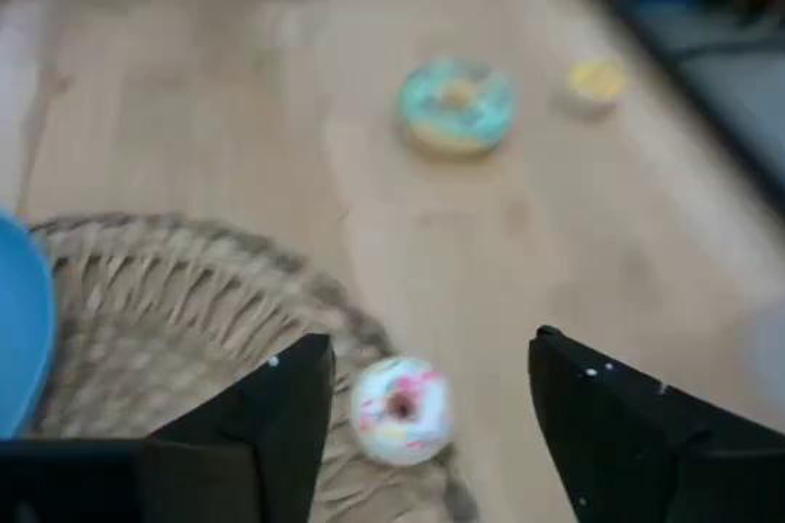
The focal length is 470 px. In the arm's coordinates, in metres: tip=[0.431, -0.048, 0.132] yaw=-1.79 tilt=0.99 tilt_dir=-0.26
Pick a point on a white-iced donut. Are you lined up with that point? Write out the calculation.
White-iced donut: pixel (401, 401)
Going straight down, the gripper lands at: (391, 475)
Error right in the image ≈ 0.003 m
Error up in the image ≈ 0.027 m
Image right, in the arm's axes = (cos(yaw), sin(yaw)) = (cos(-1.79), sin(-1.79)) = (-0.217, -0.976)
Image up, in the arm's axes = (-sin(yaw), cos(yaw)) = (0.976, -0.217)
Move = error right × image right + error up × image up = 0.003 × (-0.217, -0.976) + 0.027 × (0.976, -0.217) = (0.026, -0.009) m
Target = tip + move = (0.431, -0.048) + (0.026, -0.009) = (0.457, -0.057) m
Length of the move = √(0.026² + (-0.009)²) = 0.028 m
Lined up (within 0.02 m)? 0.028 ≥ 0.02, so no
